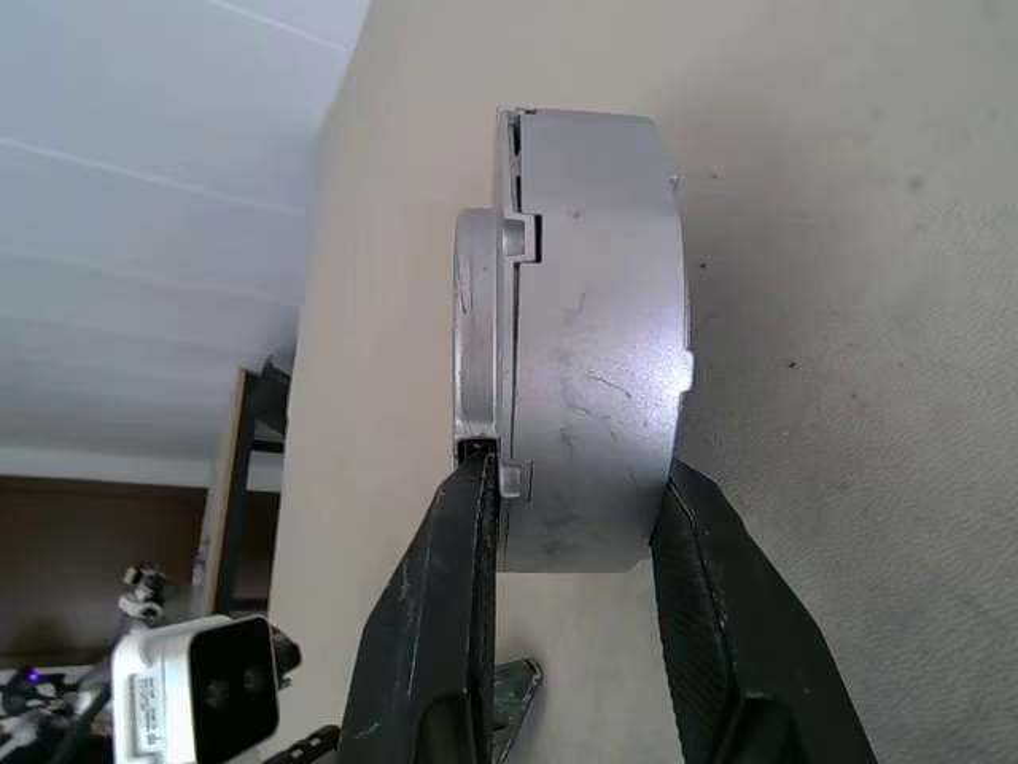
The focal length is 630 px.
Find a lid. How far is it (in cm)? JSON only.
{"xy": [476, 320], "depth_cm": 9.2}
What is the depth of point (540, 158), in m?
0.09
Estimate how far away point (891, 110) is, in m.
0.11
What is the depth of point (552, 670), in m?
0.18
